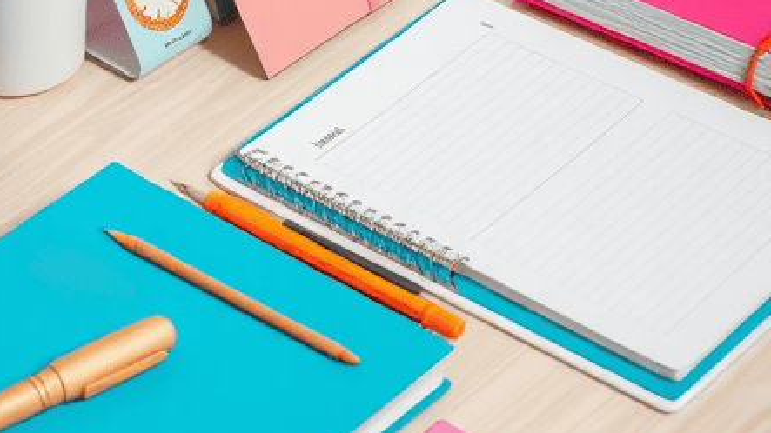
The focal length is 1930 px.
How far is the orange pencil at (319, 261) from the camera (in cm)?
90.5
